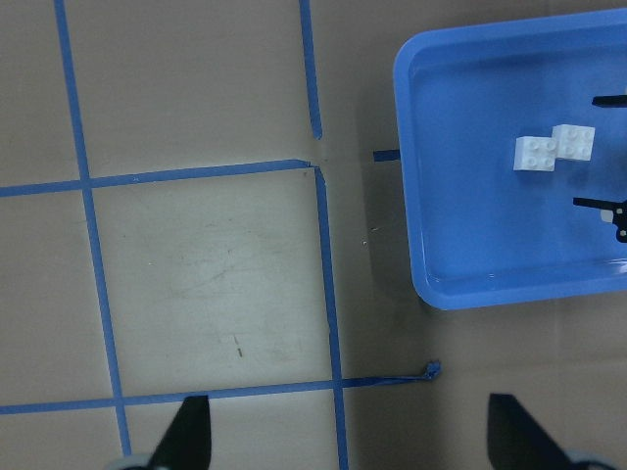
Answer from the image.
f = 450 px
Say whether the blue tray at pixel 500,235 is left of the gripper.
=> No.
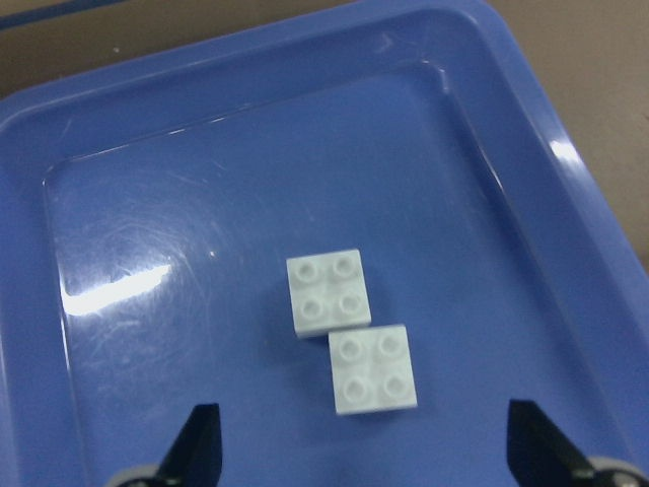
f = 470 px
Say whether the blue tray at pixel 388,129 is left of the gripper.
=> No.
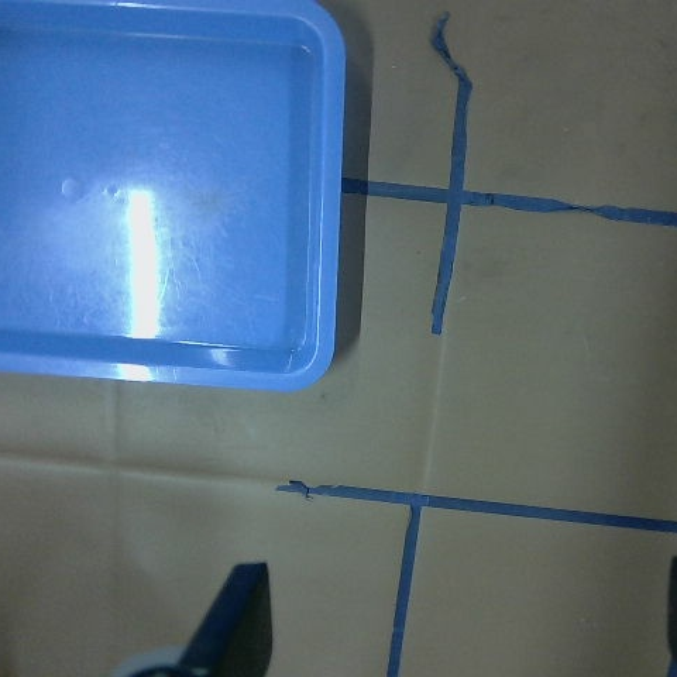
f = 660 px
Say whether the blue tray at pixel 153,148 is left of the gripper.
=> Yes.
